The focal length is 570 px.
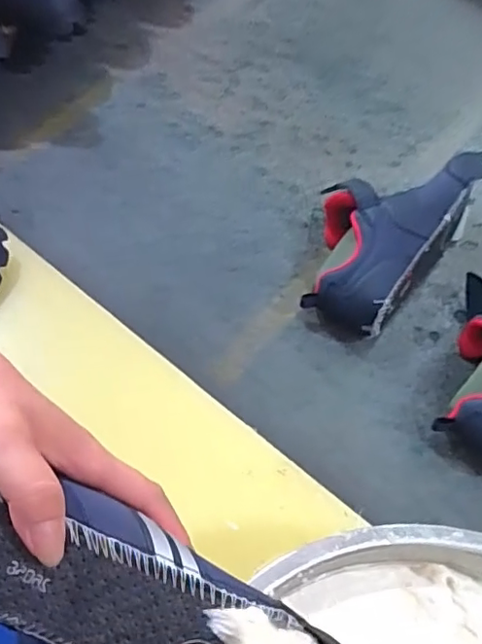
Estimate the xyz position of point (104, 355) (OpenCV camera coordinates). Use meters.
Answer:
(-0.129, 0.036, 0.520)

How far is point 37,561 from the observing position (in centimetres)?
21.6

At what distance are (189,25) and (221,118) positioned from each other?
0.171 metres

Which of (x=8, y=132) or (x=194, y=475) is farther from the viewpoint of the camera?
(x=8, y=132)

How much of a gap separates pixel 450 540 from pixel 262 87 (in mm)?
610

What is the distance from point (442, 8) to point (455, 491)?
2.270ft

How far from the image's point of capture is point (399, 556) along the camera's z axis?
37.0 cm

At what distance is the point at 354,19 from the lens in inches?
35.88

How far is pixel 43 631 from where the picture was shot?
0.218m

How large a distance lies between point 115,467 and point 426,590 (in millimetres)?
237

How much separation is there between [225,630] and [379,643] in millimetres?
178

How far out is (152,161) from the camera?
0.713 m

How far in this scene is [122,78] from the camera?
0.774 metres

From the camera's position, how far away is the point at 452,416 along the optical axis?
1.768 feet

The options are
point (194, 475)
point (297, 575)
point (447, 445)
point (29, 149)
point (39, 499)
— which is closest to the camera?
point (39, 499)

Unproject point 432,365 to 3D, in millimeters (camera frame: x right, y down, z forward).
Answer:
(187, 55, 614)

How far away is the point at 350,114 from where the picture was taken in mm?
792

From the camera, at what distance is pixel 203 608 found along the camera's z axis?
227mm

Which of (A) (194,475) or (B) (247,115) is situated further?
(B) (247,115)

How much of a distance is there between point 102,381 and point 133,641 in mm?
311

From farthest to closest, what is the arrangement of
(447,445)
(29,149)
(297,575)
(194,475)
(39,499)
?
1. (29,149)
2. (447,445)
3. (194,475)
4. (297,575)
5. (39,499)

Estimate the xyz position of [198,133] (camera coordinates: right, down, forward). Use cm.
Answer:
(-5.9, -20.6, 74.2)

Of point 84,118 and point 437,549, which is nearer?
point 437,549
